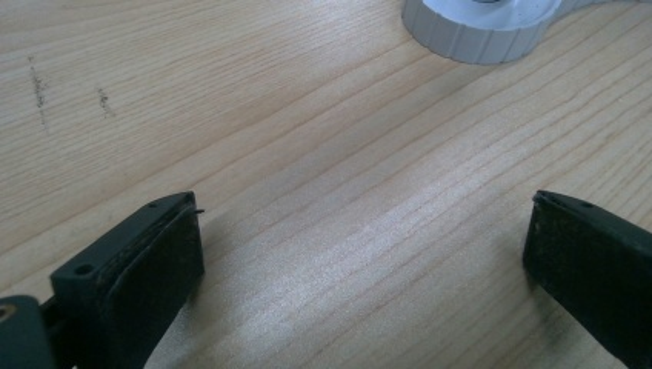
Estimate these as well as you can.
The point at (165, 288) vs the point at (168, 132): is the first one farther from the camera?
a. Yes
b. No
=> b
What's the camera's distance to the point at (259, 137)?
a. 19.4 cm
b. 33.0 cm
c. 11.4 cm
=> c
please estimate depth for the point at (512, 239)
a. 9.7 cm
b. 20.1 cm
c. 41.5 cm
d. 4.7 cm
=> a
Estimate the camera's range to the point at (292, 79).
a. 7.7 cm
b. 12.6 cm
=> b
